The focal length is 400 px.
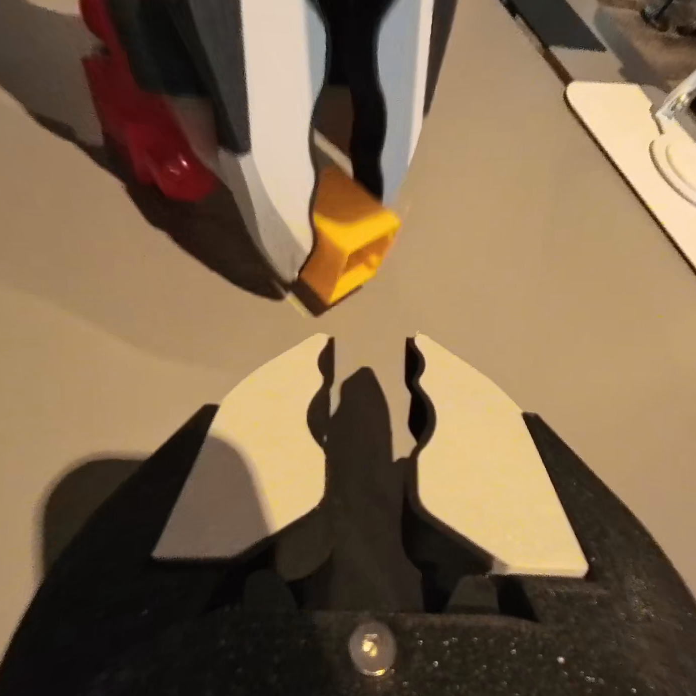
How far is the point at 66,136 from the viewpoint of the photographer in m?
0.19

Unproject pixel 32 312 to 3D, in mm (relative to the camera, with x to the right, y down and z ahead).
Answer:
(-114, -12, 155)

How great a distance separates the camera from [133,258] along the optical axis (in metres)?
0.17

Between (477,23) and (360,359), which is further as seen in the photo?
(477,23)

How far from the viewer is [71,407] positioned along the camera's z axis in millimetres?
144

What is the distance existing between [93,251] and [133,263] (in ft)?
0.05

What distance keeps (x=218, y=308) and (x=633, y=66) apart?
20.26 inches

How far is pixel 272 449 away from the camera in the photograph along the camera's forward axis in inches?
3.17

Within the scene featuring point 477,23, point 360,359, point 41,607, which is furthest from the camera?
point 477,23

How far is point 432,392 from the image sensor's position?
9.5 cm

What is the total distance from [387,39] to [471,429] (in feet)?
0.41

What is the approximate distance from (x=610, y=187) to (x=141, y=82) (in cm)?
32.2

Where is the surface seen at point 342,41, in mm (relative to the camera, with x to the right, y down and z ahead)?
(-1, -102, 140)

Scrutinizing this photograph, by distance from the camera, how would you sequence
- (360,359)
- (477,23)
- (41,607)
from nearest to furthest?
(41,607) → (360,359) → (477,23)

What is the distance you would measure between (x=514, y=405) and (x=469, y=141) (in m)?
0.25

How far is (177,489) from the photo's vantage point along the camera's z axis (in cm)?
7.3

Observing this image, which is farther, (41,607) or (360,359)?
(360,359)

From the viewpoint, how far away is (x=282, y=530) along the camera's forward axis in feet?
0.21

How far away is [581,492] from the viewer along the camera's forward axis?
2.72 inches

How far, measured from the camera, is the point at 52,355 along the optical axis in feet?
0.49

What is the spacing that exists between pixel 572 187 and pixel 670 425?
0.584 feet

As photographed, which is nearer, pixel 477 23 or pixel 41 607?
pixel 41 607

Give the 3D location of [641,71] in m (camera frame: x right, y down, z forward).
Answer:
(0.312, -0.289, 0.423)
